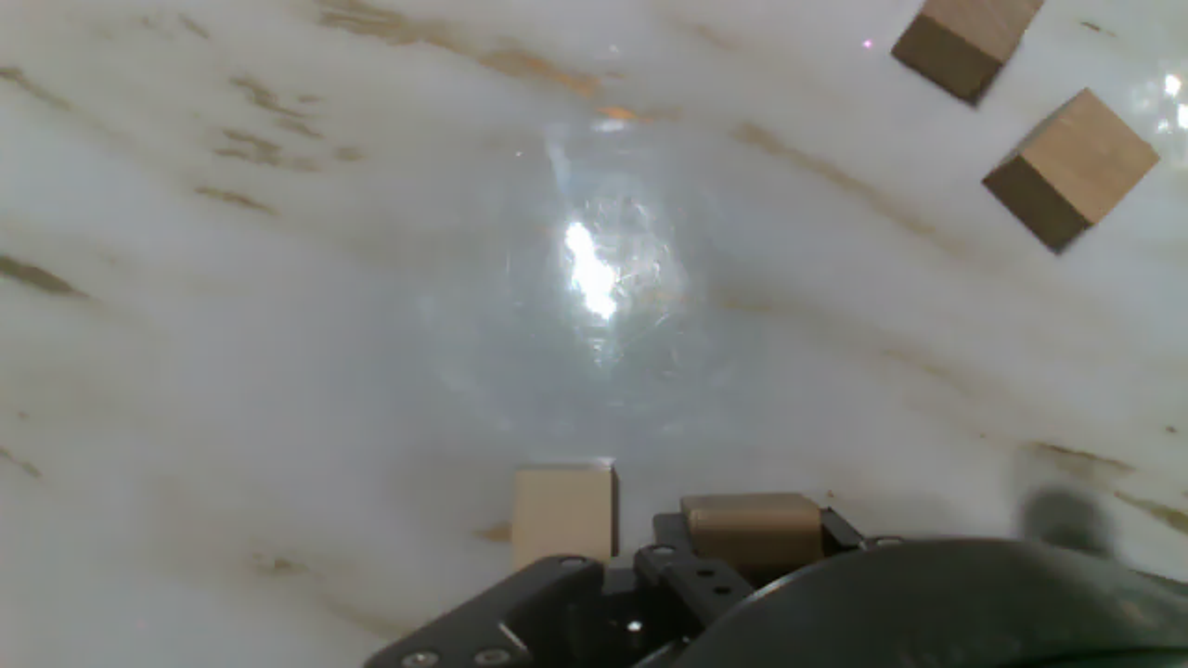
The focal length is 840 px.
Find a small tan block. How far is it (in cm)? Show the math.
Pixel: (1083, 158)
Endpoints: (1033, 130), (1111, 209)
Size in pixels = √((1111 − 1033)² + (209 − 130)²) = 111 px
True size ≈ 3.2 cm
Depth = focal length × true size ÷ size in pixels = 840 × 3.2 ÷ 111 = 24.2 cm
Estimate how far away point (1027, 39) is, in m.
0.280
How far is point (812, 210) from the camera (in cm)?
27.8
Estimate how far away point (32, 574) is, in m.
0.279
